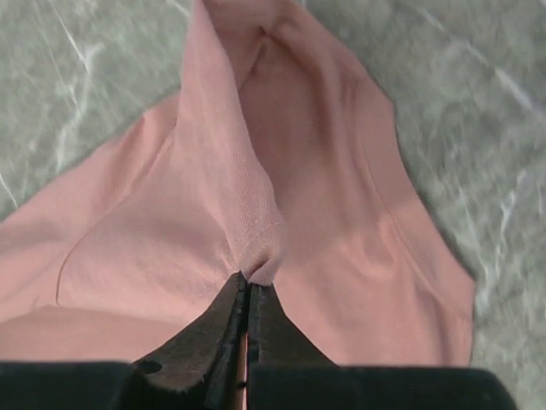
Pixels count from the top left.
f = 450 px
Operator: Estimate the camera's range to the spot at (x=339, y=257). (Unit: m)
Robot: Around 0.317 m.
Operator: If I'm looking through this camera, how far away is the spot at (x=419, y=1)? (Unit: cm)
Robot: 29.1 cm.
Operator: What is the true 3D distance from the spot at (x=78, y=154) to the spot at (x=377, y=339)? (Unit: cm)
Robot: Roughly 27.1 cm in a straight line.
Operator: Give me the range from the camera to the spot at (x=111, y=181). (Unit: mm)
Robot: 343 mm or so.
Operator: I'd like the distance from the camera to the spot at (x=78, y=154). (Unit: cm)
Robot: Around 36.0 cm.
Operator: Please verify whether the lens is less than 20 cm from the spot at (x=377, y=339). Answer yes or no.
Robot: no
